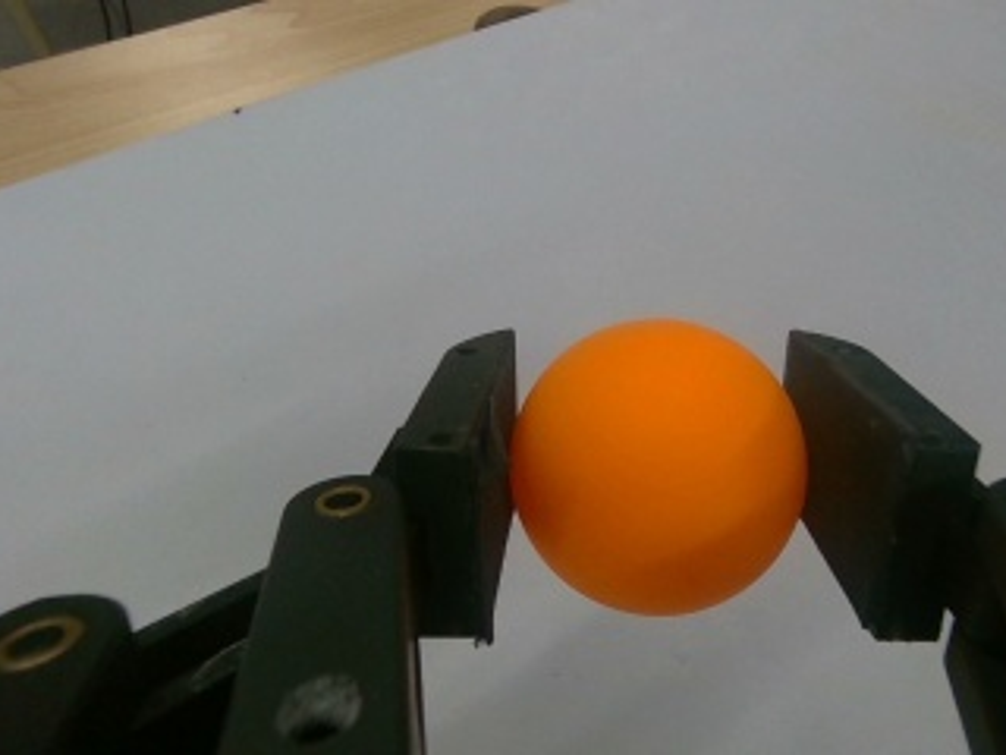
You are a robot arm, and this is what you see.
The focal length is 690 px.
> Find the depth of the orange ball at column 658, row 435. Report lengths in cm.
about 8.7 cm
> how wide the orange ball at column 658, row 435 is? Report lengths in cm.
about 4.0 cm
